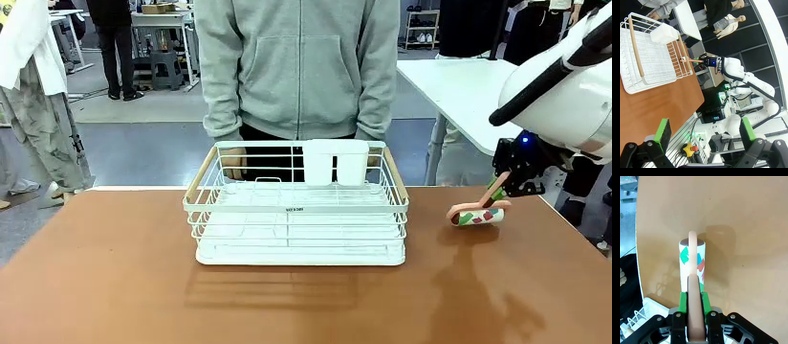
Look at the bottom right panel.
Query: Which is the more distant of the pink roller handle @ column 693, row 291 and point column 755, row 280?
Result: point column 755, row 280
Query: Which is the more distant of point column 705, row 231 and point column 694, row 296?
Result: point column 705, row 231
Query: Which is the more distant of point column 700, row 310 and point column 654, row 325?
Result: point column 700, row 310
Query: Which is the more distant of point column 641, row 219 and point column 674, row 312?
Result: point column 641, row 219
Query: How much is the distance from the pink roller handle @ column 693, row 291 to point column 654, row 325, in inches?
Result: Around 2.2in.
